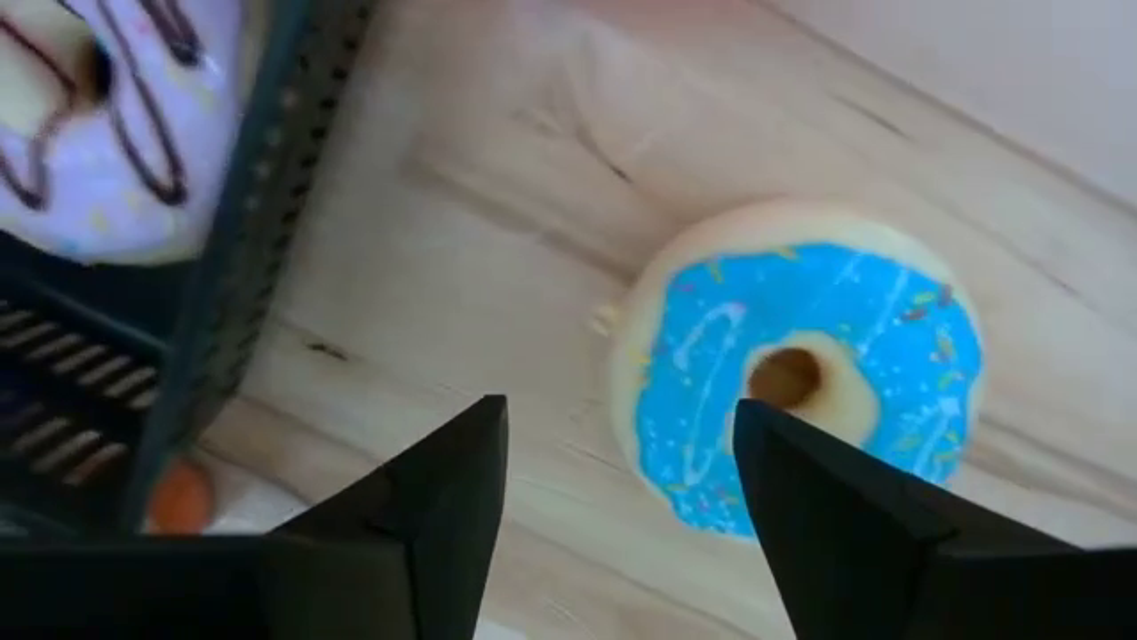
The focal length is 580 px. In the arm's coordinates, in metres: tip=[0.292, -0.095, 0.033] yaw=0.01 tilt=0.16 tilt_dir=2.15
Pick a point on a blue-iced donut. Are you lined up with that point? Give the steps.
Blue-iced donut: pixel (800, 392)
Going straight down, the gripper lands at: (623, 399)
Error right in the image ≈ 0.039 m
Error up in the image ≈ -0.001 m
Image right, in the arm's axes = (cos(yaw), sin(yaw)) = (cos(0.01), sin(0.01)) = (1.000, 0.010)
Image up, in the arm's axes = (-sin(yaw), cos(yaw)) = (-0.010, 1.000)
Move = error right × image right + error up × image up = 0.039 × (1.000, 0.010) + (-0.001) × (-0.010, 1.000) = (0.039, -0.001) m
Target = tip + move = (0.292, -0.095) + (0.039, -0.001) = (0.331, -0.096) m
Length of the move = √(0.039² + (-0.001)²) = 0.039 m
Lined up (within 0.02 m)? 0.039 ≥ 0.02, so no
